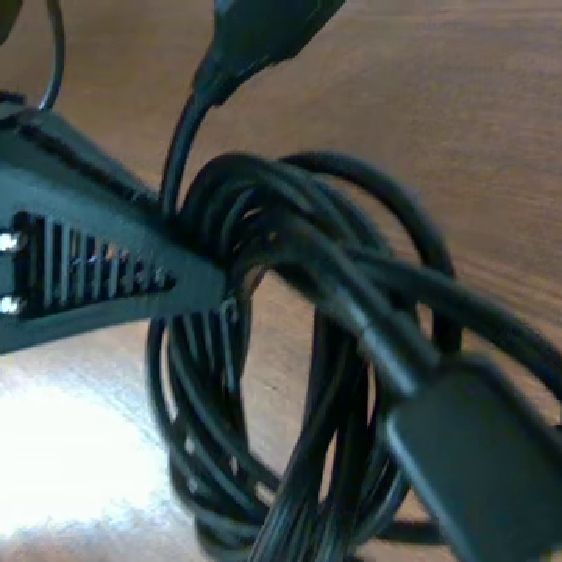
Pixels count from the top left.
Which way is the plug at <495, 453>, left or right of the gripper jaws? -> Hmm, right.
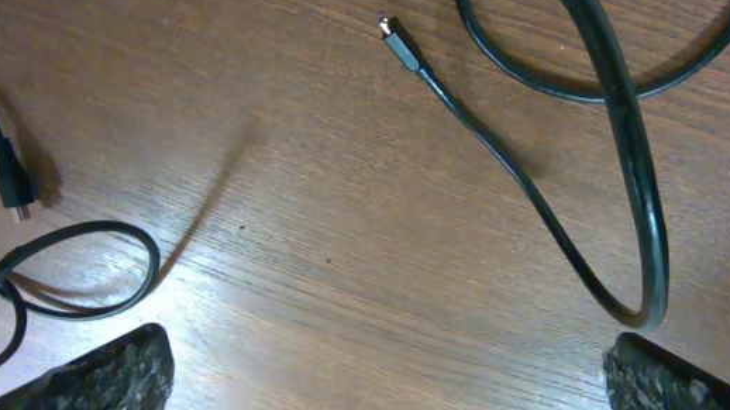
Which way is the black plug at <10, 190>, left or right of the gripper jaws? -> Hmm, left.
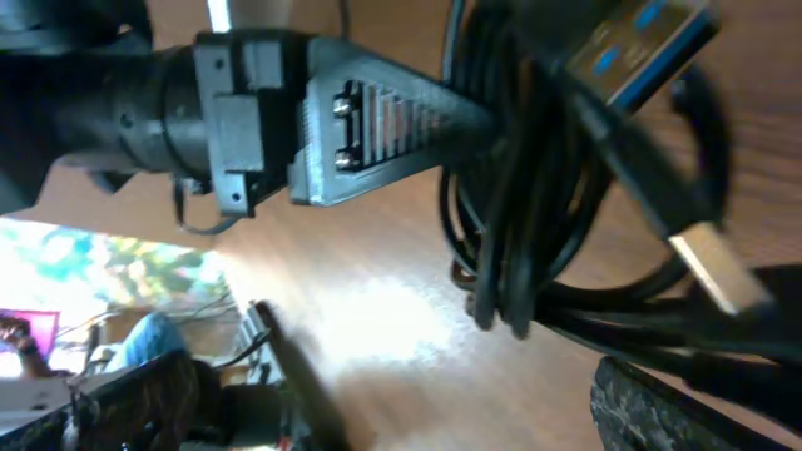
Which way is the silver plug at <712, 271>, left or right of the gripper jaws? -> Hmm, right.
